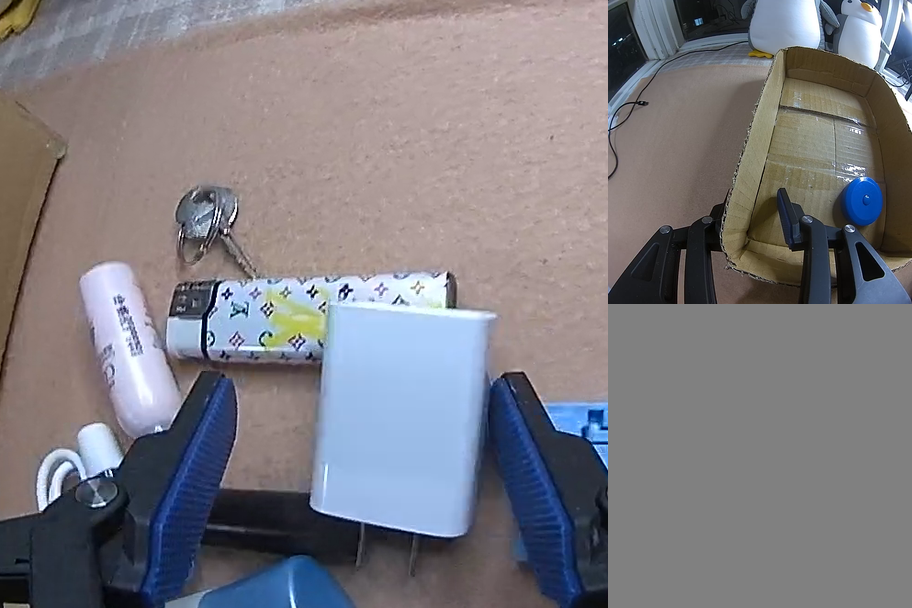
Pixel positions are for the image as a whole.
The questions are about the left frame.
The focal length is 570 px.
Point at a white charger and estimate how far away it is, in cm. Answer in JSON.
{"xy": [402, 418], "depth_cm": 10.5}
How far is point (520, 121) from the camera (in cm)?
15.4
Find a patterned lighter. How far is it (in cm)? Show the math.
Position in the image: (301, 319)
Edges: (309, 278), (312, 364)
Span in pixels = sqrt((312 - 309)^2 + (364 - 278)^2) = 86 px
Actual span ≈ 2.3 cm
Distance from the camera = focal length * actual span / span in pixels = 570 * 2.3 / 86 = 15.2 cm
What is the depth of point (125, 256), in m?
0.186
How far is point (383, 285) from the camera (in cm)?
14.0
